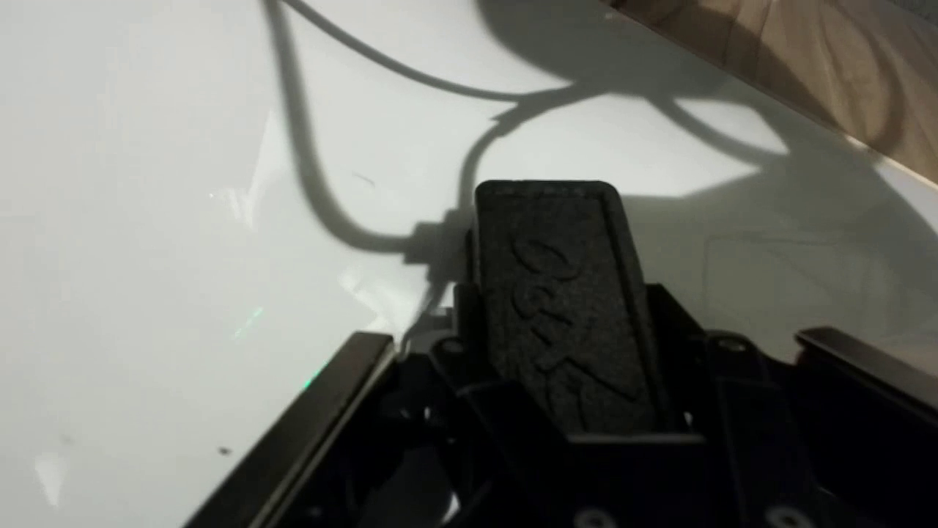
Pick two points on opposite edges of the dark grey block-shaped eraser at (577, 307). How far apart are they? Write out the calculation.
Actual size: about 4.6 cm
Opposite edges: (486, 330), (644, 291)
Size in the image = sqrt((644 - 486)^2 + (330 - 291)^2) = 163 px
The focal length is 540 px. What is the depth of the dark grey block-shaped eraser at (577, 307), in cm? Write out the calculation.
Distance from the camera = focal length * actual size / size in the image = 540 * 4.6 / 163 = 15.2 cm
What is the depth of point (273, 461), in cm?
8.7
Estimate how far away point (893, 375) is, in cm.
11.4
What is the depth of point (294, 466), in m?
0.09
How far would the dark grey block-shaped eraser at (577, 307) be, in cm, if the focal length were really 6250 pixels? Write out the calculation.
Distance from the camera = focal length * actual size / size in the image = 6250 * 4.6 / 163 = 176.4 cm
